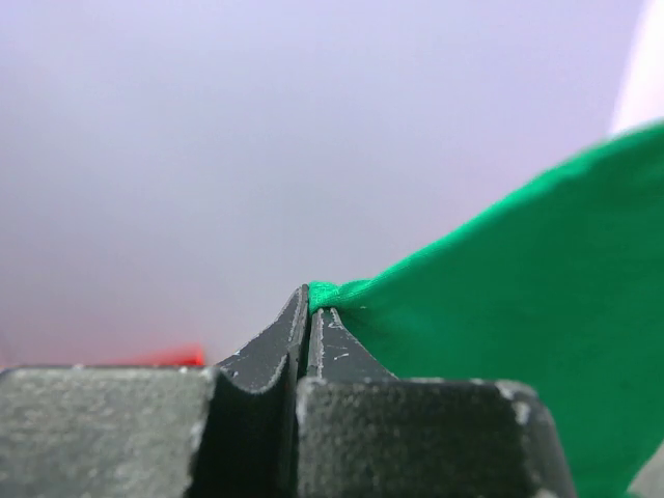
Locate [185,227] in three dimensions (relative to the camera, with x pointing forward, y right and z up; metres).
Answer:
(0.662, -0.237, 0.039)

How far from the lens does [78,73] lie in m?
0.53

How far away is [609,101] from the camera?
2.745 ft

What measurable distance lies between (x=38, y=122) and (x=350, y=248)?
0.52 m

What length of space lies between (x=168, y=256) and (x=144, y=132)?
202mm

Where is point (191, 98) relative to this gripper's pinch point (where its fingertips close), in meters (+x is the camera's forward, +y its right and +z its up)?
(0.437, -0.196, 0.241)

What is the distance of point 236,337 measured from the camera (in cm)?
78.1

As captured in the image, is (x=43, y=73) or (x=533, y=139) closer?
(x=43, y=73)

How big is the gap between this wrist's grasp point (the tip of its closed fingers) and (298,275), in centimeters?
62.0

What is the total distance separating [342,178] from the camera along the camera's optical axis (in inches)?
28.19

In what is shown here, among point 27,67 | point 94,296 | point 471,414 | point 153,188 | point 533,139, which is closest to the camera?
point 471,414

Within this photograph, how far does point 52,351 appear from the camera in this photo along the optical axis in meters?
0.68

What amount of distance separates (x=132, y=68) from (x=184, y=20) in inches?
3.81

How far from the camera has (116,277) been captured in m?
0.66

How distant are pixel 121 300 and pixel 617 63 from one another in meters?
1.04

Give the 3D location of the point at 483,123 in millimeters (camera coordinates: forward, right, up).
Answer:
(763, 290, 241)

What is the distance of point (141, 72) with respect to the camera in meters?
0.55

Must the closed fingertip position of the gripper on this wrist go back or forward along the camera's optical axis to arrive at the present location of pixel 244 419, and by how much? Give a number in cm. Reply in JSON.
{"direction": "back", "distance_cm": 10.4}

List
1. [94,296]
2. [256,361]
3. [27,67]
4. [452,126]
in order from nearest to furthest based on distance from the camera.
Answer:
[256,361], [27,67], [94,296], [452,126]

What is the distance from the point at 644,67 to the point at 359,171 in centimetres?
61.9

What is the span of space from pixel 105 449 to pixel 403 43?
72.6 cm

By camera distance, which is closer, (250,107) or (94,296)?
(250,107)

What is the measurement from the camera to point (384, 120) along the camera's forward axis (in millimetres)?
697

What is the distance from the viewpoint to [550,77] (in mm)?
766

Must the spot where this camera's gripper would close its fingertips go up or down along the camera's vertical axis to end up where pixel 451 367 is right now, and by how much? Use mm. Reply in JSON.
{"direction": "down", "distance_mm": 34}

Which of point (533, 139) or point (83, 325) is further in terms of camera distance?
point (533, 139)

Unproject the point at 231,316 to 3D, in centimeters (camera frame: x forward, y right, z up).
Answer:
(75.9, -18.4, -12.2)
